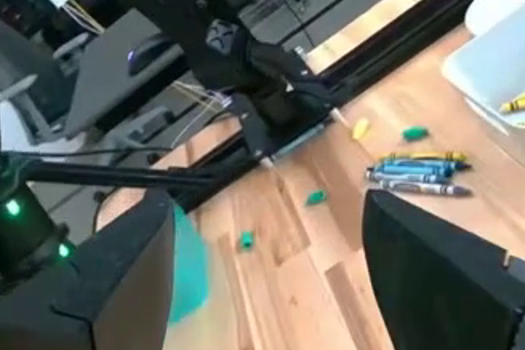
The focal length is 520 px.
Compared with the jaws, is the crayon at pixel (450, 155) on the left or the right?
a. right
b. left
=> a
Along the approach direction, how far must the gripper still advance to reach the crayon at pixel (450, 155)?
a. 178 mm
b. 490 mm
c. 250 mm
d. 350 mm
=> d
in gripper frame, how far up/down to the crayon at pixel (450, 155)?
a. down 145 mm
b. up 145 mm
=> a
